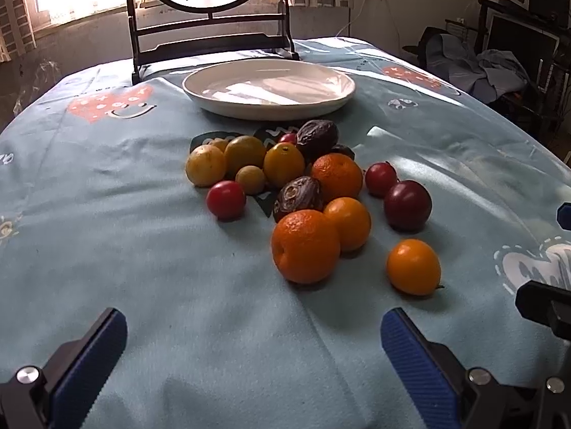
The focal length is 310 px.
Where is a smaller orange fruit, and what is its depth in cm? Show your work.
Location: (284, 164)
Endpoints: (265, 174), (300, 153)
Apparent span = √((300 − 265)² + (174 − 153)²) = 41 px
Real span ≈ 3.5 cm
Distance = focal length × real span ÷ apparent span = 310 × 3.5 ÷ 41 = 26.5 cm
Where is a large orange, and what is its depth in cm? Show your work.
Location: (304, 238)
Endpoints: (296, 211), (314, 282)
Apparent span = √((314 − 296)² + (282 − 211)²) = 73 px
Real span ≈ 4.4 cm
Distance = focal length × real span ÷ apparent span = 310 × 4.4 ÷ 73 = 18.7 cm
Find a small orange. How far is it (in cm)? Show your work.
Location: (350, 215)
Endpoints: (339, 198), (362, 245)
Apparent span = √((362 − 339)² + (245 − 198)²) = 52 px
Real span ≈ 3.6 cm
Distance = focal length × real span ÷ apparent span = 310 × 3.6 ÷ 52 = 21.5 cm
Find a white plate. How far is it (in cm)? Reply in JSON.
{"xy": [262, 88], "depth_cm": 47.0}
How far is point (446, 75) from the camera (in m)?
0.973
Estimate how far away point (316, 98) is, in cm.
43.5
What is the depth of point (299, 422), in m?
0.120
